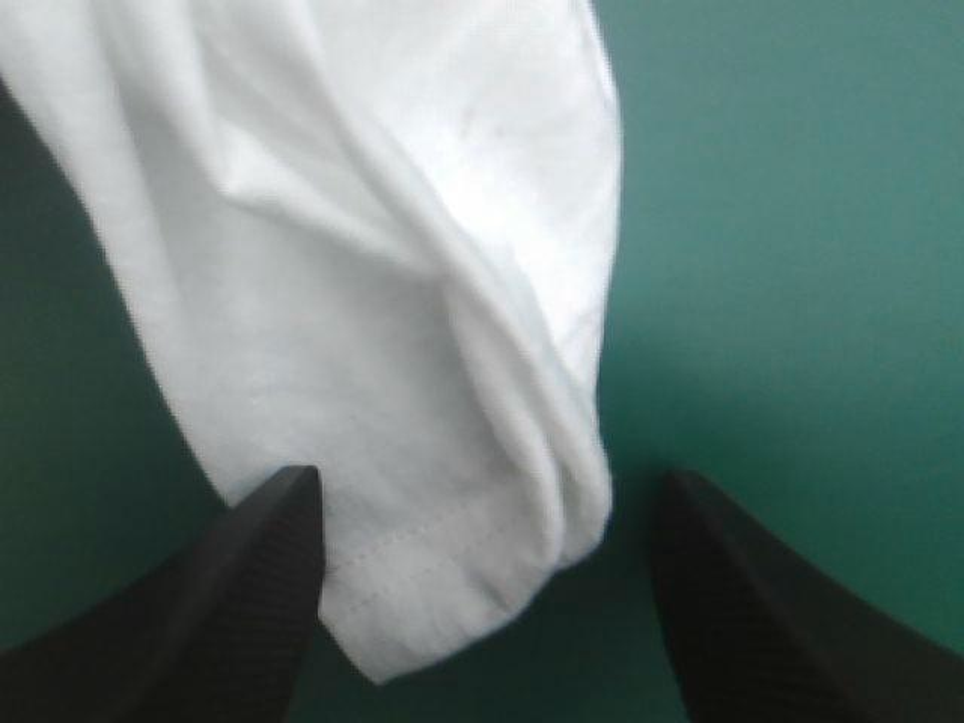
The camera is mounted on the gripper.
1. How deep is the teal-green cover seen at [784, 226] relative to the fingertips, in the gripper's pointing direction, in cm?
Approximately 1.0 cm
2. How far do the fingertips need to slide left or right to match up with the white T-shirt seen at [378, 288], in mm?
17 mm to the left
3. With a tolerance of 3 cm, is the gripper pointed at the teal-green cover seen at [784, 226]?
No
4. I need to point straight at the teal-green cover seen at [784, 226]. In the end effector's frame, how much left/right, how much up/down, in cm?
4.5 cm to the right, then 4.7 cm up
